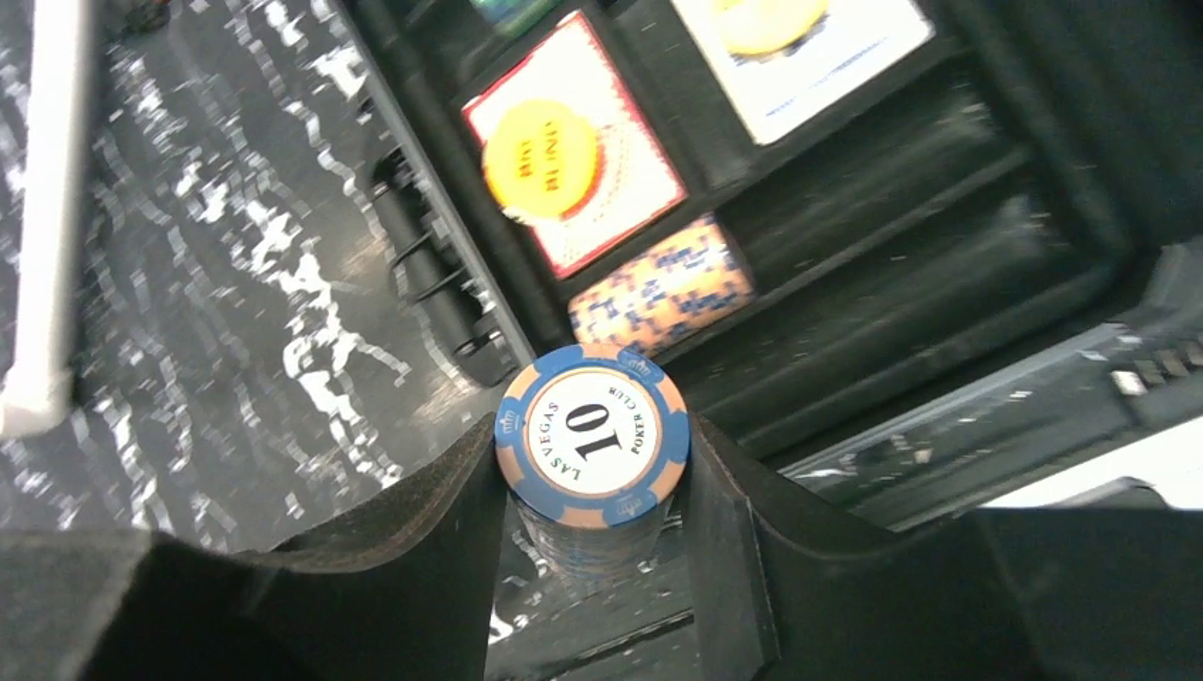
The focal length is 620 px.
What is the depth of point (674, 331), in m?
0.244
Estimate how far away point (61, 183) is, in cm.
40.3
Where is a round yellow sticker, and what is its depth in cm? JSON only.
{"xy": [541, 148], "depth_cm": 25.3}
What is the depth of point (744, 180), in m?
0.243
